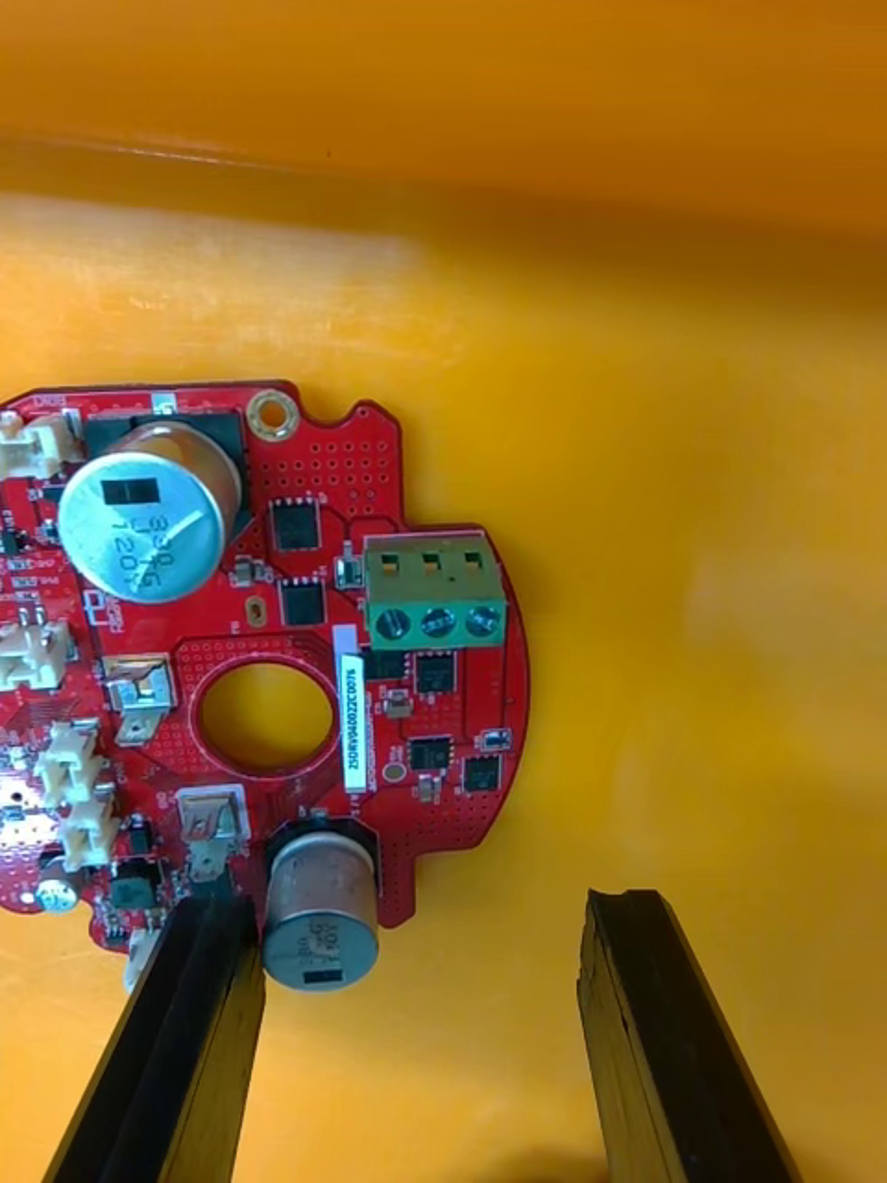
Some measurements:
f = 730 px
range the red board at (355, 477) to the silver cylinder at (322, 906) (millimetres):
58
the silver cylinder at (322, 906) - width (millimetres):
15
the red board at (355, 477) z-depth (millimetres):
91
